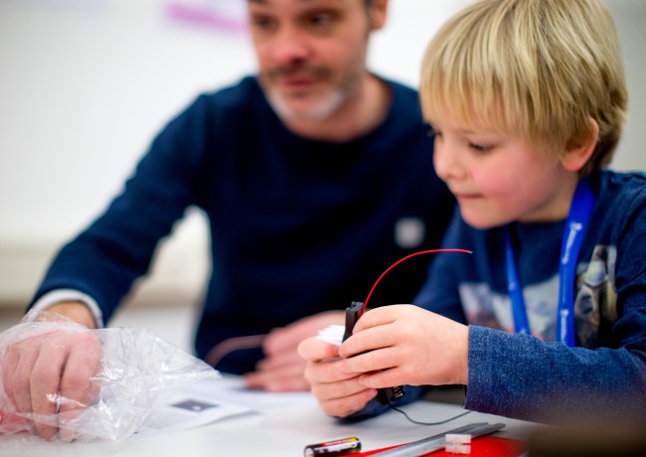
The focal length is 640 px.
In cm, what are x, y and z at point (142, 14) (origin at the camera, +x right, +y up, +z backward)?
(-56, 67, -200)

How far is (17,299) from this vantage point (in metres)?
1.86

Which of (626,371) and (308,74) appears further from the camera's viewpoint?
(308,74)

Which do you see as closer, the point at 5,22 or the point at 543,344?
the point at 543,344

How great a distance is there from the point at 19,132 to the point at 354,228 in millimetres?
1128

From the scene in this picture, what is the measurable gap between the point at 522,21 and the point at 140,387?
64cm

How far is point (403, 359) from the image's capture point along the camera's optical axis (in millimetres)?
655

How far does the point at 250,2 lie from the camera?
1.21 m

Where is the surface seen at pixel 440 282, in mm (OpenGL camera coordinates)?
(179, -82, -975)

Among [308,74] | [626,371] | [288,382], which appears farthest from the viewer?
[308,74]

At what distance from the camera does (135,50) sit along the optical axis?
200 cm

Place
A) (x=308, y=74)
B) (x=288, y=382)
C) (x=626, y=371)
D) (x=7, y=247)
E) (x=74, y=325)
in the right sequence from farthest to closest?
(x=7, y=247) → (x=308, y=74) → (x=288, y=382) → (x=74, y=325) → (x=626, y=371)

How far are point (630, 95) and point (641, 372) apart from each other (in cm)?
37

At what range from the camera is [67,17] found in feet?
6.22

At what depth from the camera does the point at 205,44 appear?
2129 millimetres

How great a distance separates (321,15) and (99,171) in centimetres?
105

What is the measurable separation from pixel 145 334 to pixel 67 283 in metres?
0.25

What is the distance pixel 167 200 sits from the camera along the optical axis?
130 cm

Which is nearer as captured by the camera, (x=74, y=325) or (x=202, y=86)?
(x=74, y=325)

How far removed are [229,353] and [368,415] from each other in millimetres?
613

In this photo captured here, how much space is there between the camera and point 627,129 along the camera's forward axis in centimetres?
86

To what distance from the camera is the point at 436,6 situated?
2.18 meters

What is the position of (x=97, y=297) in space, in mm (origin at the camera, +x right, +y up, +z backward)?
(-352, -108, -1001)
